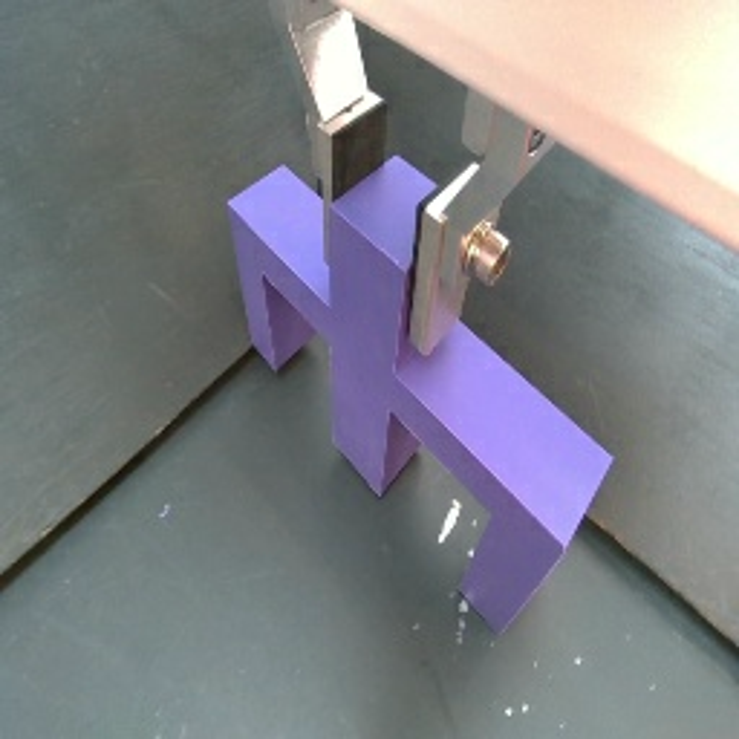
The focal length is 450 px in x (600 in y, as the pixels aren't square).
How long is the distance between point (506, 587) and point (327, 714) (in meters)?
0.073

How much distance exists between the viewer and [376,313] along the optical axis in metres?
0.141

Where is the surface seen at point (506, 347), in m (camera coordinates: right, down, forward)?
(0.067, -0.009, 0.208)

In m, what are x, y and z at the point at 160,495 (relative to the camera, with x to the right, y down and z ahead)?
(-0.092, 0.042, 0.206)

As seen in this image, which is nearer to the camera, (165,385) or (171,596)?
(171,596)

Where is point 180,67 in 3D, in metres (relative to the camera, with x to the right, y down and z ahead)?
(-0.089, -0.113, 0.220)

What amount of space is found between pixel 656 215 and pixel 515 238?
2.20 inches

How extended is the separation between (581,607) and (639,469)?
0.048 metres

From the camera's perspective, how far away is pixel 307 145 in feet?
0.858

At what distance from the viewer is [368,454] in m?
0.192

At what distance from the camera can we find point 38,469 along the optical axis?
0.186m

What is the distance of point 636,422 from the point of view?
0.182 meters

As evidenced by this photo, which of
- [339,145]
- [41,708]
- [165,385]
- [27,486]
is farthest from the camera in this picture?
[165,385]

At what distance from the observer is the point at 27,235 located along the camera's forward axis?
0.610 feet

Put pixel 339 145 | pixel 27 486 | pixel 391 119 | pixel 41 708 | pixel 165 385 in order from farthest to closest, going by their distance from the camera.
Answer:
pixel 391 119 → pixel 165 385 → pixel 27 486 → pixel 41 708 → pixel 339 145

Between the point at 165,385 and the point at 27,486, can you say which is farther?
the point at 165,385

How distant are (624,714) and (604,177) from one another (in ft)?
0.521

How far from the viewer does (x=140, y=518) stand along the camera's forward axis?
201mm

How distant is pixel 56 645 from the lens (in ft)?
0.571

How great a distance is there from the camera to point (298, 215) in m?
0.185

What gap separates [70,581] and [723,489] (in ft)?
0.850

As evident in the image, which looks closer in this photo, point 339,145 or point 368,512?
point 339,145

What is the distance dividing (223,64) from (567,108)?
0.711 feet
